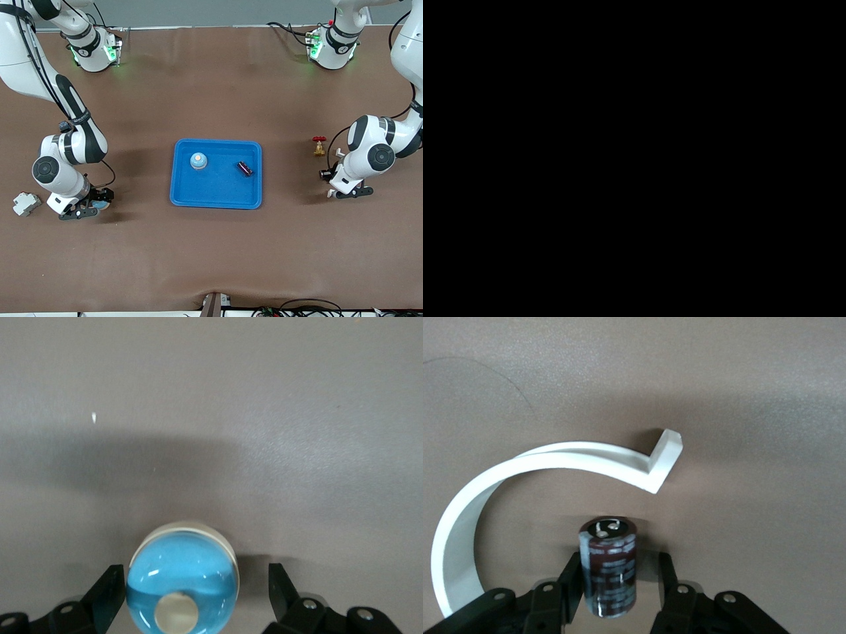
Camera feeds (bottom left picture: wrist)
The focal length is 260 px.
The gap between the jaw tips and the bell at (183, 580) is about 4.7 centimeters.
